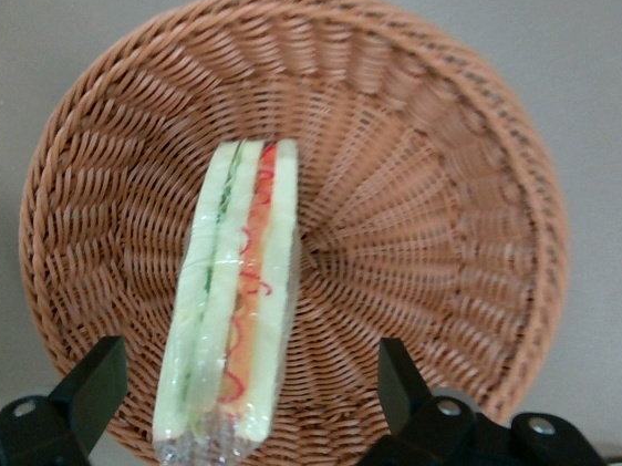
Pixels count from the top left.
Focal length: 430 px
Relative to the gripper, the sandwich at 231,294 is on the left.
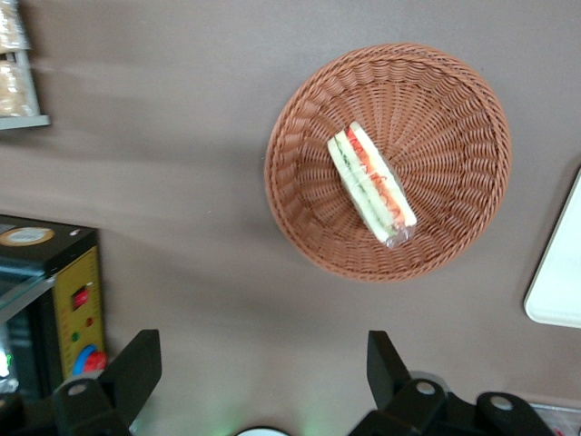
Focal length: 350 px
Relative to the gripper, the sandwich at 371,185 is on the right.
